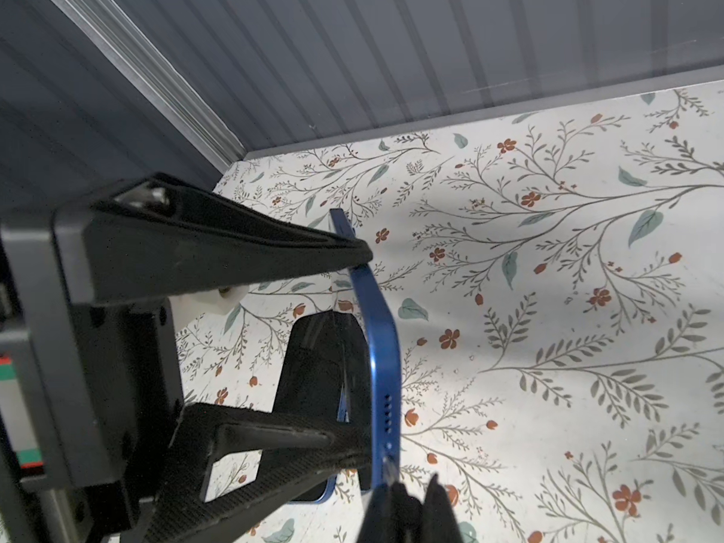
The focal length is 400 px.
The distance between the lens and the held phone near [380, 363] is 10.2 cm.
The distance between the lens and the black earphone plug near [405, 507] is 8.5 cm.
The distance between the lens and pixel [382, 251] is 39.4 cm.
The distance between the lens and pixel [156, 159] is 70.0 cm.
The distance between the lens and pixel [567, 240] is 28.5 cm.
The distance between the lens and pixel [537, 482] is 21.4 cm.
